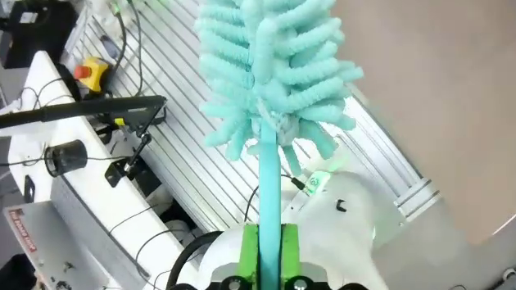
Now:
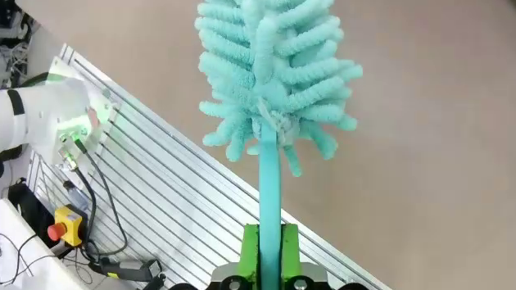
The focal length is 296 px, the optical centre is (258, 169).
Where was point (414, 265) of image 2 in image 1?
[391, 81]
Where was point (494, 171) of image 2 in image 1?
[463, 10]
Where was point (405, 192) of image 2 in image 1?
[380, 7]
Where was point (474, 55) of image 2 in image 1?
out of view
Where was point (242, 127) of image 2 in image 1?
moved
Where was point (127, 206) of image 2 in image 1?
[151, 54]
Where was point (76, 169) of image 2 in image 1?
[117, 14]
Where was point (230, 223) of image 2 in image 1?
hidden
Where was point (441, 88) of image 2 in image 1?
out of view
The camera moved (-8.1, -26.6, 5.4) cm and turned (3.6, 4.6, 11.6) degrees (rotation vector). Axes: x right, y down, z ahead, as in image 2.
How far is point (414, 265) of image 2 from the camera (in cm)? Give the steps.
In image 1: (391, 81)
Lens distortion: too large to triangulate
Depth by eye ≈ 35.2 cm
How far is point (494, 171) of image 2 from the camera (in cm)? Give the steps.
In image 1: (463, 10)
Lens distortion: too large to triangulate
Depth by eye ≈ 29.4 cm
